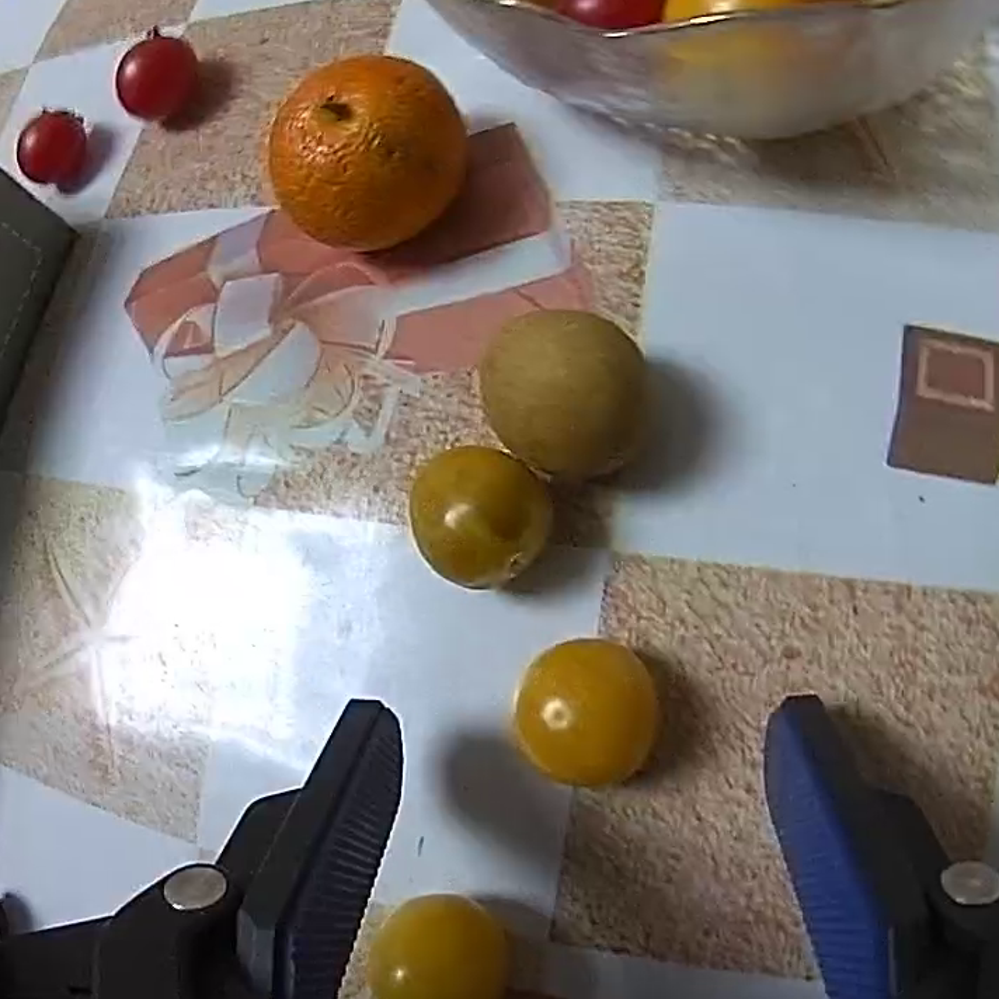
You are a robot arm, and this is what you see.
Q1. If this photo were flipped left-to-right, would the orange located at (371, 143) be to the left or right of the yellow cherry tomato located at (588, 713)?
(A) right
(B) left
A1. (A) right

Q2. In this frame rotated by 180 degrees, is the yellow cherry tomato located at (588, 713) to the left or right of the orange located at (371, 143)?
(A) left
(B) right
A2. (A) left

